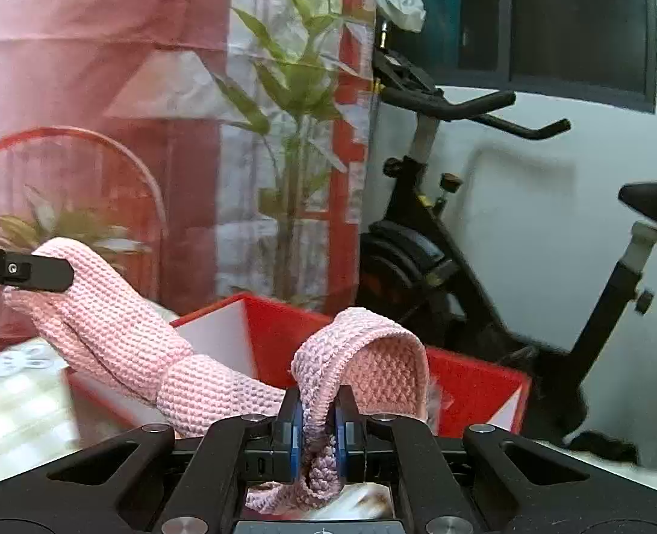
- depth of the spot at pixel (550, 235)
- approximately 113.4 cm
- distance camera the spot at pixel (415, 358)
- approximately 14.7 cm
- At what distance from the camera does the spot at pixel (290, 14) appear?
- approximately 81.0 cm
